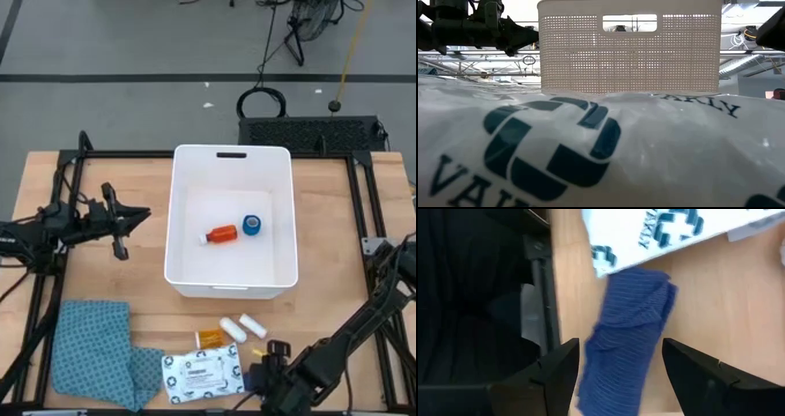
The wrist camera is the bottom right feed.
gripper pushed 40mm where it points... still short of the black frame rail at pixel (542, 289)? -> yes
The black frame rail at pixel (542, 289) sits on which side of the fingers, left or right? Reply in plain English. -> Measured against the claw, the black frame rail at pixel (542, 289) lies left.
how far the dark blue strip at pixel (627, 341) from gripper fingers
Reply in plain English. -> The Euclidean distance from the gripper fingertips to the dark blue strip at pixel (627, 341) is 5mm.
